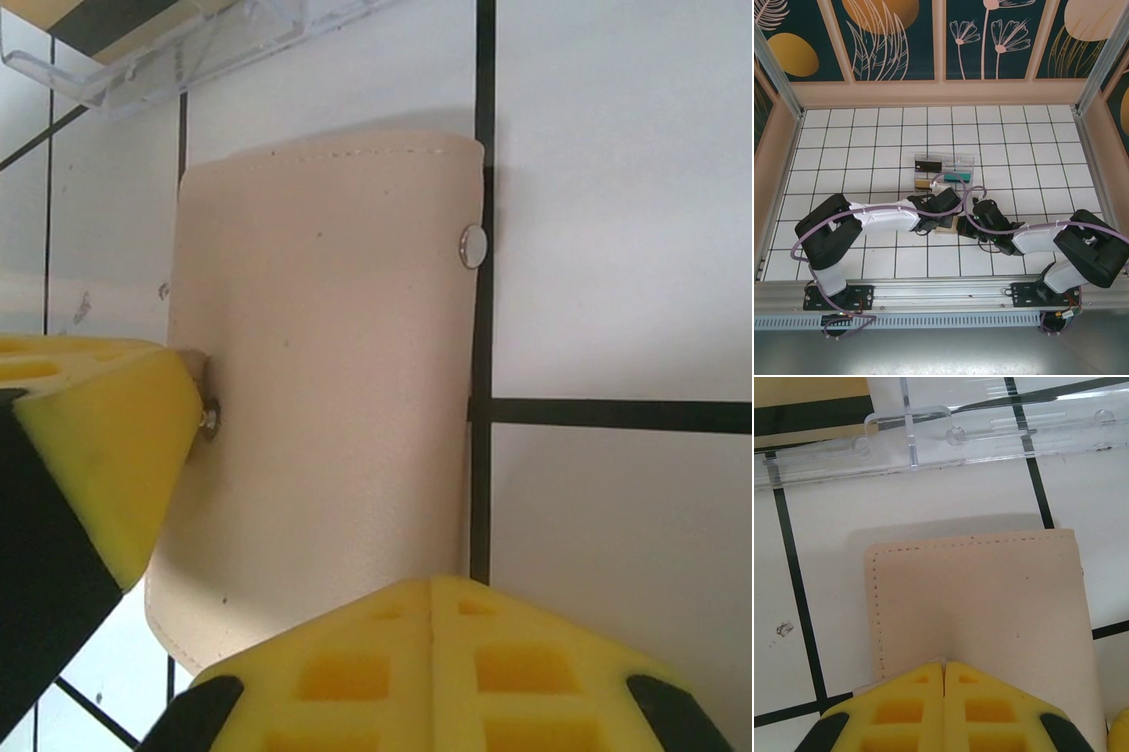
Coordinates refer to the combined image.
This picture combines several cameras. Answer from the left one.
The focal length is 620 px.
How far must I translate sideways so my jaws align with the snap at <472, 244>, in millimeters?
right: 6 millimetres
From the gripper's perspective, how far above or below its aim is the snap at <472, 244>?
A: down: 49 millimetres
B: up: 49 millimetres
B
